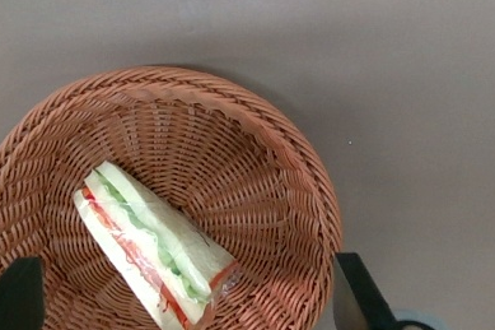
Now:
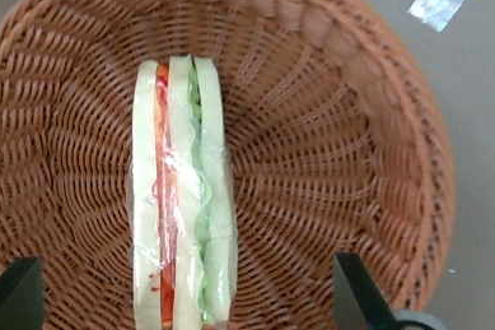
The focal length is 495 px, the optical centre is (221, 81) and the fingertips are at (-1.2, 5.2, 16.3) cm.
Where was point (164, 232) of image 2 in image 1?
[147, 276]
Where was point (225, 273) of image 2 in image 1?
[194, 269]
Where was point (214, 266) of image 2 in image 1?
[185, 271]
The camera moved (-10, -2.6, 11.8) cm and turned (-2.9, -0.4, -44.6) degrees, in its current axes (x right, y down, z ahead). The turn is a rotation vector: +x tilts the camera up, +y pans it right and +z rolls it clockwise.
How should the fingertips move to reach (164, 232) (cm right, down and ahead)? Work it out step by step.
In image 1: (147, 276)
Lens distortion: small
Corrected for the turn = (147, 276) rotated by (2.9, 0.4, 44.6) degrees = (47, 145)
Parallax in x = 47 − 164 = -117 px
Pixels from centre = 47 − 221 = -174 px
Depth = (focal length × move right − pixels from centre × move ahead) / parallax = (495 × (-10) − (-174) × 11.8) / (-117) = (-4950 − (-2053.2)) / (-117) = -2896.8 / (-117) = 24.8 cm
Right of the camera = (x − centre x) × depth / focal length = (164 − 221) × 24.8 / 495 = -2.9 cm
Down from the camera = (y − centre y) × depth / focal length = (232 − 81) × 24.8 / 495 = 7.6 cm
Offset = (right, down, depth) − fingertips = (-2.9, 7.6, 24.8) − (-1.2, 5.2, 16.3) = (-1.7, 2.4, 8.5) cm
Between the fingers? no
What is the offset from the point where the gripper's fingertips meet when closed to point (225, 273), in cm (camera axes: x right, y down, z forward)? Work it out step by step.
In image 1: (194, 269)
Lens distortion: small
Corrected for the turn = (194, 269) rotated by (2.9, 0.4, 44.6) degrees = (84, 173)
Parallax in x = 84 − 225 = -141 px
Pixels from centre = 84 − 221 = -137 px
Depth = (focal length × move right − pixels from centre × move ahead) / parallax = (495 × (-10) − (-137) × 11.8) / (-141) = (-4950 − (-1616.6)) / (-141) = -3333.4 / (-141) = 23.6 cm
Right of the camera = (x − centre x) × depth / focal length = (225 − 221) × 23.6 / 495 = 0.2 cm
Down from the camera = (y − centre y) × depth / focal length = (273 − 81) × 23.6 / 495 = 9.2 cm
Offset = (right, down, depth) − fingertips = (0.2, 9.2, 23.6) − (-1.2, 5.2, 16.3) = (1.4, 4.0, 7.3) cm
Between the fingers? no
